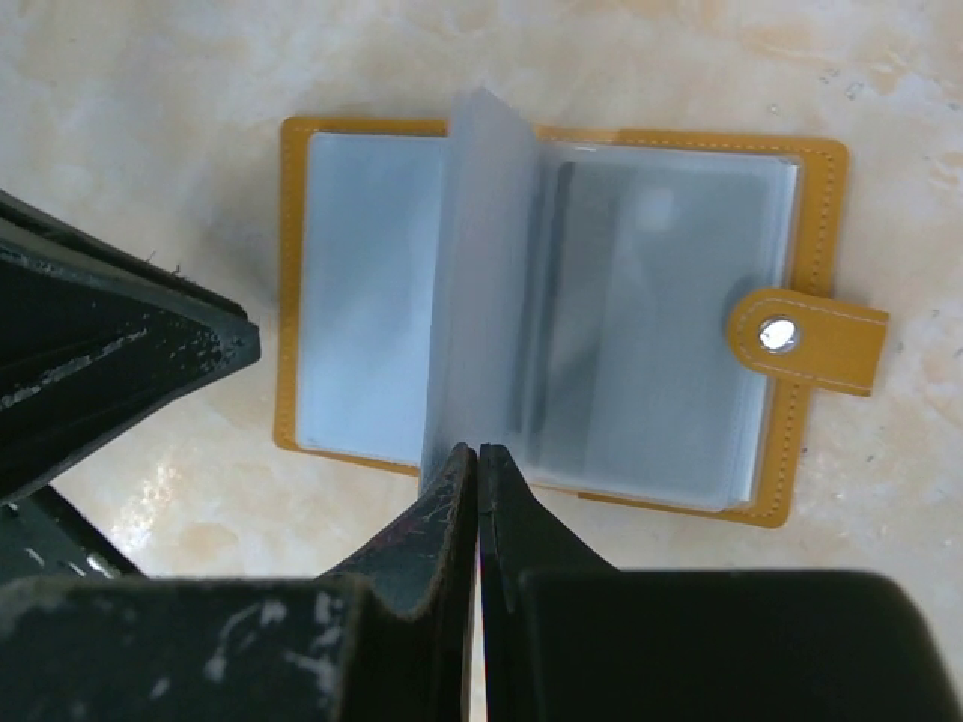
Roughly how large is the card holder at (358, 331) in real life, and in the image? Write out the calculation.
True size ≈ 17.2 cm
Edges: (281, 273), (882, 343)
Size in the image = √((882 − 281)² + (343 − 273)²) = 605 px
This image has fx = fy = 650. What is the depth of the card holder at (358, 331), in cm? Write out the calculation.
Distance = focal length × true size ÷ size in the image = 650 × 17.2 ÷ 605 = 18.5 cm
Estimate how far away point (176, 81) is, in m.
0.207
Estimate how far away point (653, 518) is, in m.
0.191
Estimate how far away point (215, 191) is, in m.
0.209
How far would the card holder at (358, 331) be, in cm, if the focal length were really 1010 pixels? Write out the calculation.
Distance = focal length × true size ÷ size in the image = 1010 × 17.2 ÷ 605 = 28.7 cm
